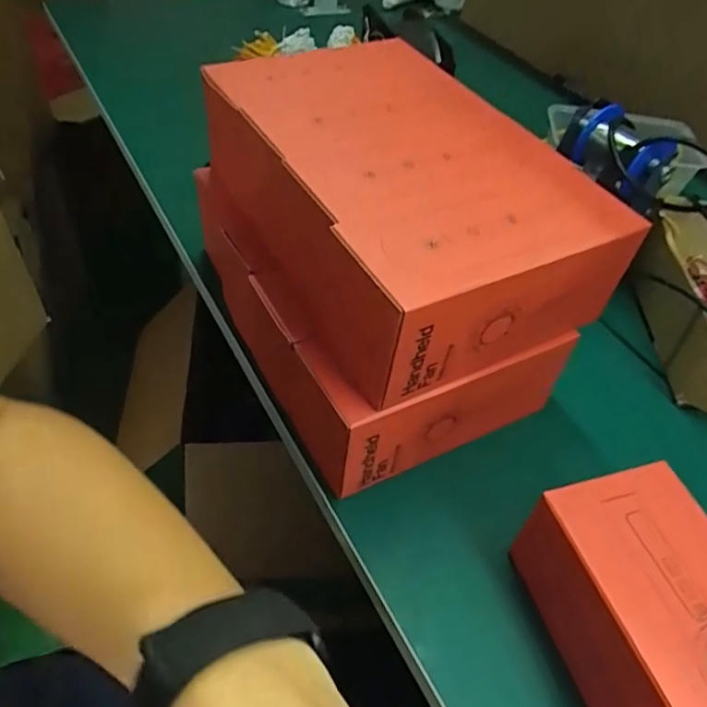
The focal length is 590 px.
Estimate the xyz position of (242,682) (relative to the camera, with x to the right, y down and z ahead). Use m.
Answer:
(-0.033, 0.097, 0.173)

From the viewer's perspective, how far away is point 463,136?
1.273 feet

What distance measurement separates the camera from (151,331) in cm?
108.2

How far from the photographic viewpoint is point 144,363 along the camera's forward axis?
1.080m

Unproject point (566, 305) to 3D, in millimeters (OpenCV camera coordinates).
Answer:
(132, -30, 366)

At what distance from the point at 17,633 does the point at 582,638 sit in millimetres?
630

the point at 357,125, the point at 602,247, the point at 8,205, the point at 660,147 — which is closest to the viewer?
the point at 602,247

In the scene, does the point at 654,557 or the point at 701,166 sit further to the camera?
the point at 701,166

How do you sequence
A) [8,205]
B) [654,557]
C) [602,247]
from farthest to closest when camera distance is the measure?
[8,205]
[602,247]
[654,557]

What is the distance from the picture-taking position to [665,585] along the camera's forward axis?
0.970 feet

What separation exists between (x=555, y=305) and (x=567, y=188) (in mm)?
71

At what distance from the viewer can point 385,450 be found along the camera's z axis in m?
0.377

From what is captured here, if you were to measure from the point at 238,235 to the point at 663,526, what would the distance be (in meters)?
0.360

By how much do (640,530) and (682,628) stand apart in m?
0.050

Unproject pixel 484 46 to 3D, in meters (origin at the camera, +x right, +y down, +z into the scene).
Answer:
(0.254, -0.597, 1.144)

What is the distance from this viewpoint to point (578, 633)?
314 mm

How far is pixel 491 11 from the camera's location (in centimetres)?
107.2

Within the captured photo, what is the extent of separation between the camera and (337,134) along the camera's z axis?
401mm

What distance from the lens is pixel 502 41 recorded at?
1.102 meters

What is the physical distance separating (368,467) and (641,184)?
353mm

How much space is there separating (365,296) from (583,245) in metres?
0.137

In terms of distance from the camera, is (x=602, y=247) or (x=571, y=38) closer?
(x=602, y=247)

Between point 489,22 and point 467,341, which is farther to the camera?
point 489,22
